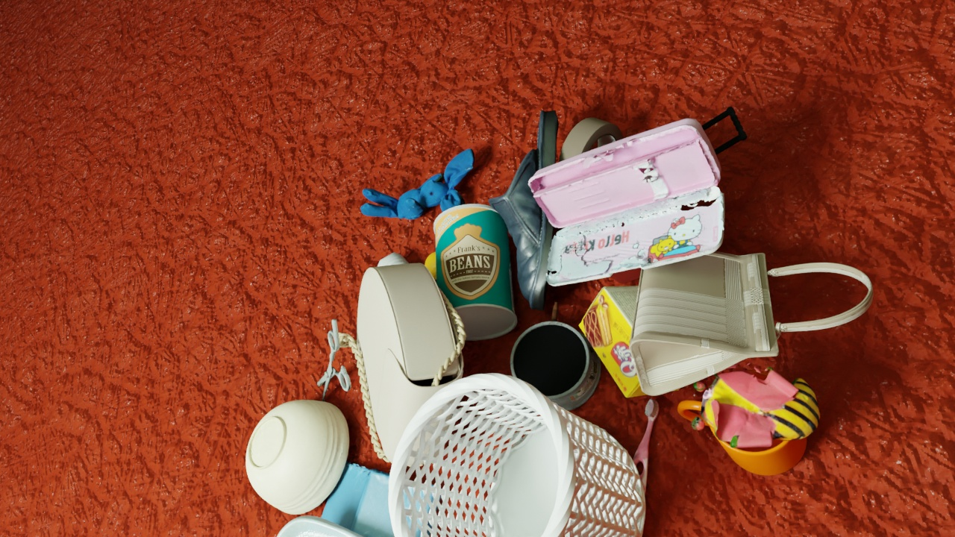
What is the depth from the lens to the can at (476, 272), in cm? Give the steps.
Edge pixels: (462, 204), (476, 340)
Physical size parallel to the image plane: about 17.4 cm
Apparent size = sqrt((476 - 462)^2 + (340 - 204)^2) = 137 px
Focal length: about 680 px
Distance from the camera = focal length * physical size / apparent size = 680 * 17.4 / 137 = 86.4 cm
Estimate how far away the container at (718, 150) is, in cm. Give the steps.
Edge pixels: (590, 148), (739, 117)
Physical size parallel to the image plane: about 17.2 cm
Apparent size = sqrt((739 - 590)^2 + (148 - 117)^2) = 152 px
Distance from the camera = focal length * physical size / apparent size = 680 * 17.2 / 152 = 76.9 cm
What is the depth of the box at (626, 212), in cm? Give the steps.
Edge pixels: (538, 205), (718, 162)
Physical size parallel to the image plane: about 18.8 cm
Apparent size = sqrt((718 - 538)^2 + (205 - 162)^2) = 185 px
Distance from the camera = focal length * physical size / apparent size = 680 * 18.8 / 185 = 69.1 cm
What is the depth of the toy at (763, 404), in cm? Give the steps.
Edge pixels: (691, 420), (819, 415)
Physical size parallel to the image plane: about 11.0 cm
Apparent size = sqrt((819 - 691)^2 + (420 - 415)^2) = 128 px
Distance from the camera = focal length * physical size / apparent size = 680 * 11.0 / 128 = 58.4 cm
